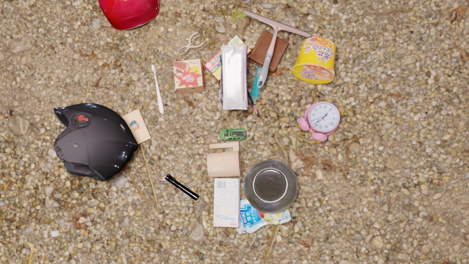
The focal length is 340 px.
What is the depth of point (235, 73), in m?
1.034
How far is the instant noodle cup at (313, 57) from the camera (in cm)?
110.0
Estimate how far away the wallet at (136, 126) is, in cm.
116.4
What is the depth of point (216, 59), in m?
1.153
